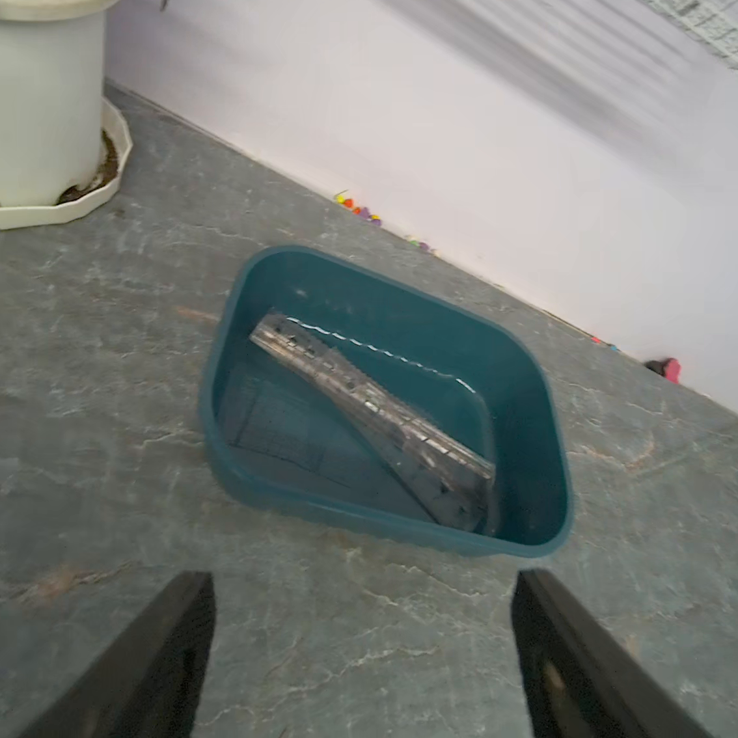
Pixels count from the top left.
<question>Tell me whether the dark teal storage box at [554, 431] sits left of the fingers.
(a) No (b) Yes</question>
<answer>(a)</answer>
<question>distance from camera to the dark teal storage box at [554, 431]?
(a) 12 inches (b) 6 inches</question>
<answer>(a)</answer>
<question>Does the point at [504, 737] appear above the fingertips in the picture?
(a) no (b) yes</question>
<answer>(a)</answer>
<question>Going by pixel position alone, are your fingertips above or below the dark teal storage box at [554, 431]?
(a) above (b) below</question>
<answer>(b)</answer>
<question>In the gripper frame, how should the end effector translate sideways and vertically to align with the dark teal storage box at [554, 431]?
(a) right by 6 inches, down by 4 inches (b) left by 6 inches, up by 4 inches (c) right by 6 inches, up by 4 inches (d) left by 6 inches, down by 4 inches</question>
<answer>(a)</answer>
